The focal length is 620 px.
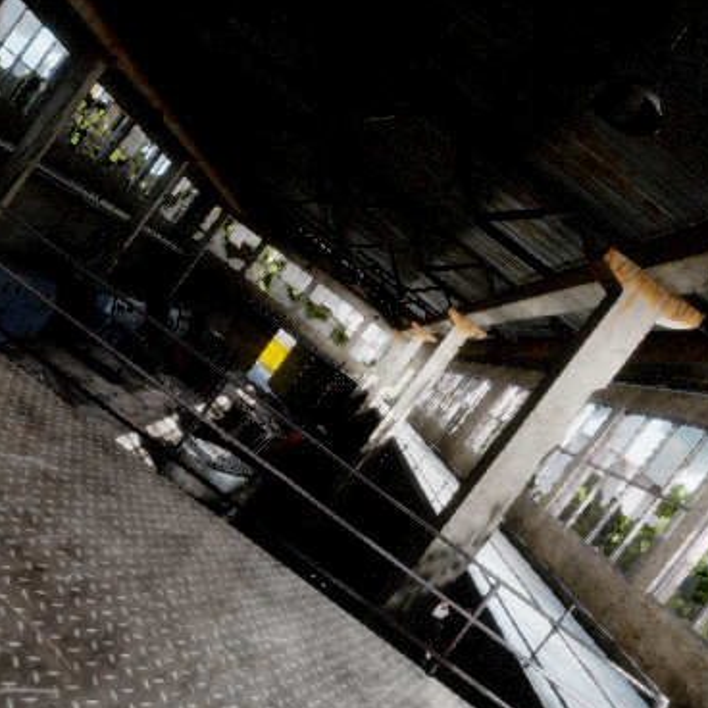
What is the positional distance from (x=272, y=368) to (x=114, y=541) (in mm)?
51071

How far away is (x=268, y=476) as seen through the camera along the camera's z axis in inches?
847

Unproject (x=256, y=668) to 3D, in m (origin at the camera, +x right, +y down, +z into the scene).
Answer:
(-0.37, 1.19, 2.30)

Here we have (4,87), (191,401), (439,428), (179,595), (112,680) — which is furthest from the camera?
(4,87)

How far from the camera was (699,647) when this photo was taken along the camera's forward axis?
6.89 metres

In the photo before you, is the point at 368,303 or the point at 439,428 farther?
the point at 368,303

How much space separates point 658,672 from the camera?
714 centimetres

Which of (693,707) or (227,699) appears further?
(693,707)

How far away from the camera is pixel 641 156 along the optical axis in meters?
8.28

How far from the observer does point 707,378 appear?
10.2 metres

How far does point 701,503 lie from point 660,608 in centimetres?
156

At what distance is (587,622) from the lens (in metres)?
8.83

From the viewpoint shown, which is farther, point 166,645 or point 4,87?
point 4,87

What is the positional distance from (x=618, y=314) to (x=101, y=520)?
5.85 metres

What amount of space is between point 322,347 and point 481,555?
101ft

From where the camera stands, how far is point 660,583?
8187 mm

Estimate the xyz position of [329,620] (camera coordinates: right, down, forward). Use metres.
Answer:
(-0.13, 1.38, 3.16)

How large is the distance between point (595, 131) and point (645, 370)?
18.5 feet

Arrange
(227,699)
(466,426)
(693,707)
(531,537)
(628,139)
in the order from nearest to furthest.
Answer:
(227,699) < (693,707) < (628,139) < (531,537) < (466,426)

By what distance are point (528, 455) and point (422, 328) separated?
19.0 metres

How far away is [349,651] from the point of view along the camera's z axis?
2986mm

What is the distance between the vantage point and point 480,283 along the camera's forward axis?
20410 millimetres

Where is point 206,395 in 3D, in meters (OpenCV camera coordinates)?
(-6.32, 1.78, 26.07)
